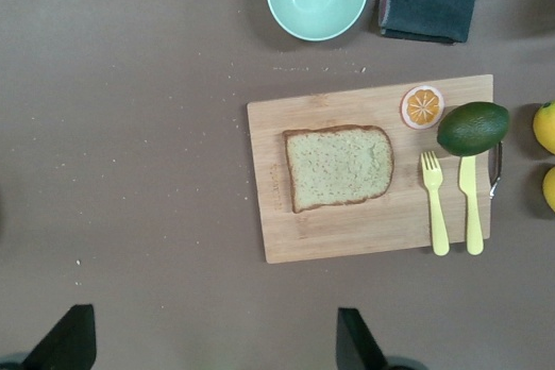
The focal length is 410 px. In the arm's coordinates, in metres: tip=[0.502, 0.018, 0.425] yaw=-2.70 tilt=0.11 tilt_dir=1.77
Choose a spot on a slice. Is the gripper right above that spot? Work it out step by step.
Slice: pixel (340, 165)
Going straight down, the gripper lands at: (244, 143)
Error right in the picture ≈ 0.131 m
Error up in the picture ≈ -0.024 m
Picture right, in the arm's axes = (cos(yaw), sin(yaw)) = (cos(-2.70), sin(-2.70)) = (-0.904, -0.427)
Picture up, in the arm's axes = (-sin(yaw), cos(yaw)) = (0.427, -0.904)
Move = error right × picture right + error up × picture up = 0.131 × (-0.904, -0.427) + (-0.024) × (0.427, -0.904) = (-0.129, -0.034) m
Goal = tip + move = (0.502, 0.018) + (-0.129, -0.034) = (0.373, -0.016) m
Distance to move = √((-0.129)² + (-0.034)²) = 0.133 m
Lined up (within 0.02 m)? 0.133 ≥ 0.02, so no
